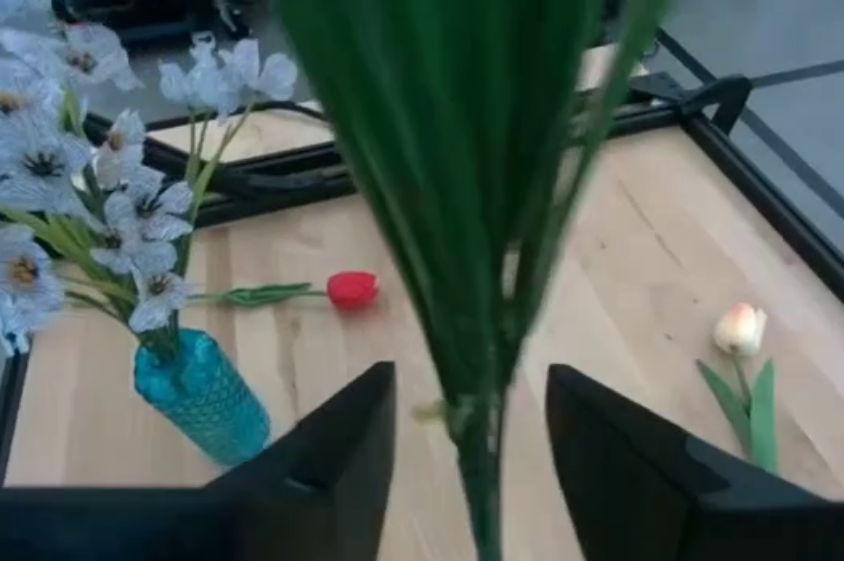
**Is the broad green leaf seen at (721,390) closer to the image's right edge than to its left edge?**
yes

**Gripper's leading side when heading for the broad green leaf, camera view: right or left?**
right

